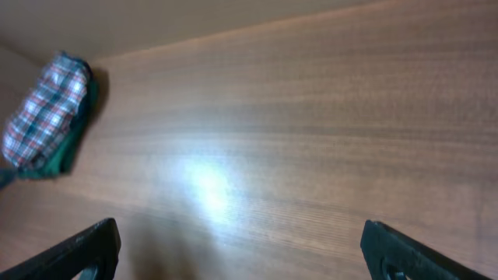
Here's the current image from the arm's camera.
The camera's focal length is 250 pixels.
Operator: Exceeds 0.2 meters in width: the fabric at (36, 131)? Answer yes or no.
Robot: no
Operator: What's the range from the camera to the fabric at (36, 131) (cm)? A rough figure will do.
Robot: ~56 centimeters
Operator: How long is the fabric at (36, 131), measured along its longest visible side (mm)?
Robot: ~276 millimeters
